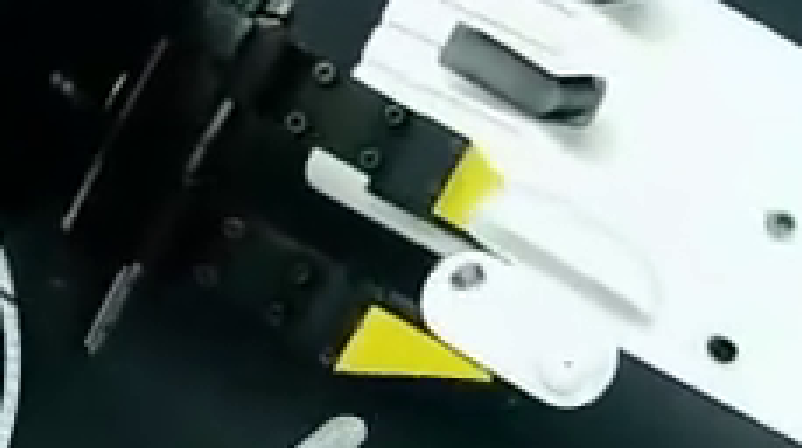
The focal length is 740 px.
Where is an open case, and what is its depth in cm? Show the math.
Location: (537, 344)
Endpoints: (494, 371), (548, 281)
Size in pixels = sqrt((548 - 494)^2 + (371 - 281)^2) = 105 px
Actual size ≈ 2.4 cm
Distance = focal length * actual size / size in pixels = 740 * 2.4 / 105 = 16.9 cm
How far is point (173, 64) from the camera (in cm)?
18.4
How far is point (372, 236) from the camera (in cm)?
32.9
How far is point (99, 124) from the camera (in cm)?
18.2
